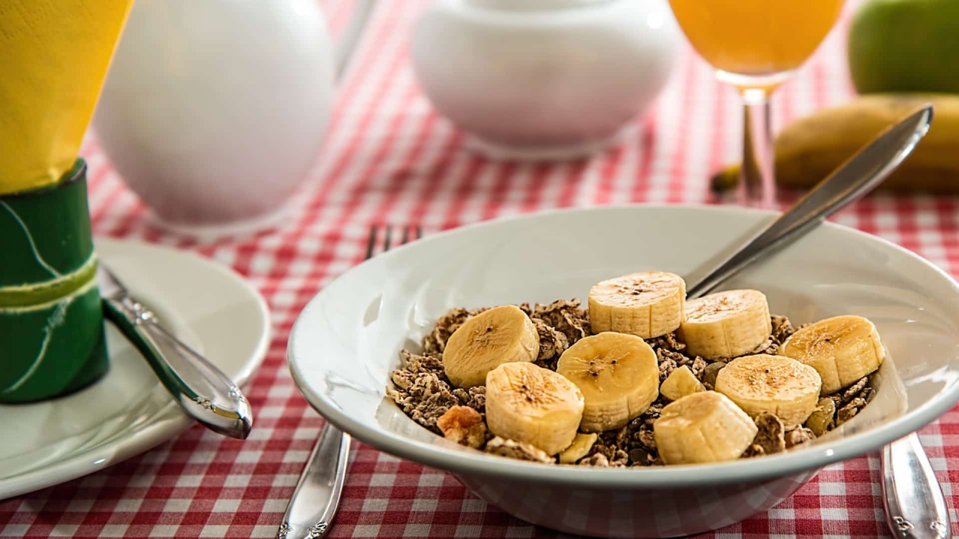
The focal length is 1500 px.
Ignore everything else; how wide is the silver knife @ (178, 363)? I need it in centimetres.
1.6
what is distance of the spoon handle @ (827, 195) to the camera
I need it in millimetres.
583
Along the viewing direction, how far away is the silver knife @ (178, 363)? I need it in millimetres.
550
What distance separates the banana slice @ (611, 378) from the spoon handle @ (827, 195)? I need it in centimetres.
15.0
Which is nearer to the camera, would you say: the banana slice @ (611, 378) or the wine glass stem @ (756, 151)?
banana slice
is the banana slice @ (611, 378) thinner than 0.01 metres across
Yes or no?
no
